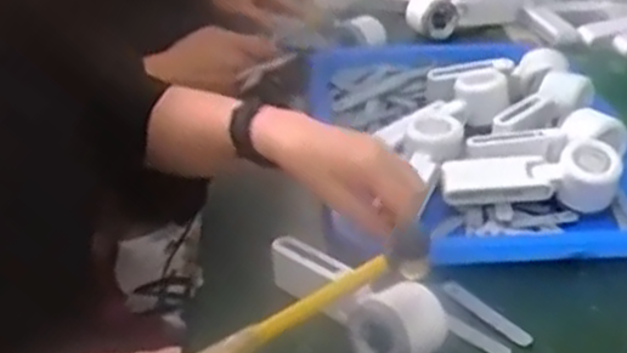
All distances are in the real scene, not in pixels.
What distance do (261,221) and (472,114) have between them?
0.801 feet

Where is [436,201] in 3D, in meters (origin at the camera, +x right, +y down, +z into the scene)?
(0.115, 0.024, 0.866)

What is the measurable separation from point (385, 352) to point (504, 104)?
386mm

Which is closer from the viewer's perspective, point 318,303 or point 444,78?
point 318,303

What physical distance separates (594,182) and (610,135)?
6.5cm

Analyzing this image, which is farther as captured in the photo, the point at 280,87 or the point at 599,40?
the point at 599,40

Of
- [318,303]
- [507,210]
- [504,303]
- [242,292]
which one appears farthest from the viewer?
[242,292]

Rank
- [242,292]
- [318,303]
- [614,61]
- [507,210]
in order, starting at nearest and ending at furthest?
[318,303] < [507,210] < [242,292] < [614,61]

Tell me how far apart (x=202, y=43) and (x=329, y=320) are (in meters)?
0.39

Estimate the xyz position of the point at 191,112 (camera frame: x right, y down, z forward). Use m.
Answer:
(-0.109, -0.057, 0.853)

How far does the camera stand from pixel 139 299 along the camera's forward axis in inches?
51.03

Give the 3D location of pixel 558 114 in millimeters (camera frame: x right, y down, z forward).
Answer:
(253, -64, 958)

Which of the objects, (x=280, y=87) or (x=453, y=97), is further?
(x=453, y=97)

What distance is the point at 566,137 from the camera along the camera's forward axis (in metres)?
0.89

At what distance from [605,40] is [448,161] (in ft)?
1.64

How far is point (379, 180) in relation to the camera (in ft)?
2.33

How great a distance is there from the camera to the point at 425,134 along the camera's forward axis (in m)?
0.92

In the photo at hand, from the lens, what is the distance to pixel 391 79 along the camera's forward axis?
3.546 feet

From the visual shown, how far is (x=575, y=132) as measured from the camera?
35.09 inches

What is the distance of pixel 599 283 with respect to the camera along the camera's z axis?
0.78 m

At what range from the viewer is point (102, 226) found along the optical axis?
1221 mm

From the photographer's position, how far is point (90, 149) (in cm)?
127.5

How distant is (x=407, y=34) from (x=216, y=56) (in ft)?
1.28
